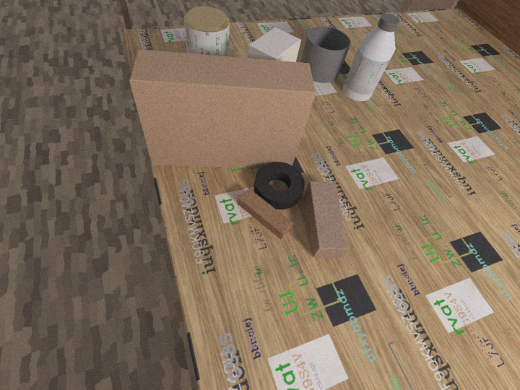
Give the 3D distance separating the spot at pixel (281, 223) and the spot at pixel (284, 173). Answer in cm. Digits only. 8.0
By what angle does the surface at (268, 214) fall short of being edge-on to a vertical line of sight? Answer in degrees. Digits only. 90
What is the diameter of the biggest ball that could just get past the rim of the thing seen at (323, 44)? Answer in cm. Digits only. 7.7
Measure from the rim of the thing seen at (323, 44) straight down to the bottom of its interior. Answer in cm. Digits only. 6.2
